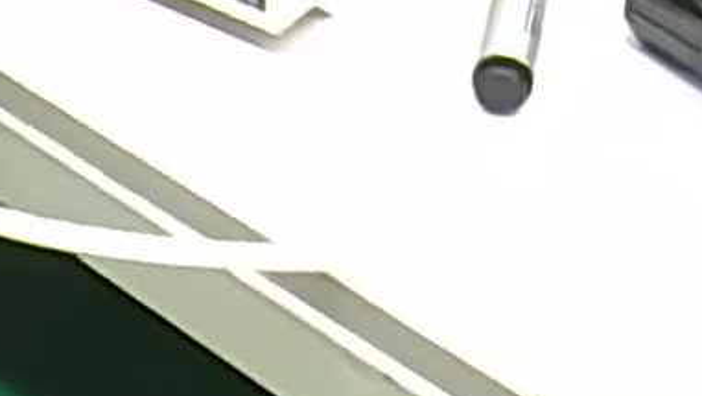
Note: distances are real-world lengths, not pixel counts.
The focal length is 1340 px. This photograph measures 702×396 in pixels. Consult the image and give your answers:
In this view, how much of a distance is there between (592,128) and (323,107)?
0.07m

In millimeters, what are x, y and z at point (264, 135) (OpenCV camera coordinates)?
(-21, -15, 328)

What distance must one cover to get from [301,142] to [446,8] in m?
0.06

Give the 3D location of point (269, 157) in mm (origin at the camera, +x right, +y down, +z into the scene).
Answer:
(-20, -10, 323)

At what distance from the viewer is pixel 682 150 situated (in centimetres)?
32.3

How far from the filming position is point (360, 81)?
13.34 inches

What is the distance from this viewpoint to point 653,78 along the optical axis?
339 millimetres

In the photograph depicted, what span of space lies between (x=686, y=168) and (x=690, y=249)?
0.02 meters

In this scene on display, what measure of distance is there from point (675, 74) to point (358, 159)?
0.279ft

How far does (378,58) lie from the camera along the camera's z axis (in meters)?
0.34

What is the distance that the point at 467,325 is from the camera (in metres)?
0.29

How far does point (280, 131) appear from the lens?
328 mm

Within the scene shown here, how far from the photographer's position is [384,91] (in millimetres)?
337

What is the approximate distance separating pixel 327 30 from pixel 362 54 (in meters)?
0.01

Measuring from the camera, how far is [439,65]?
0.34 meters

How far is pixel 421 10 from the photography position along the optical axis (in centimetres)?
35.7

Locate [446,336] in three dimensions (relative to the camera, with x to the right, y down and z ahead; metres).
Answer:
(0.020, 0.029, 0.287)
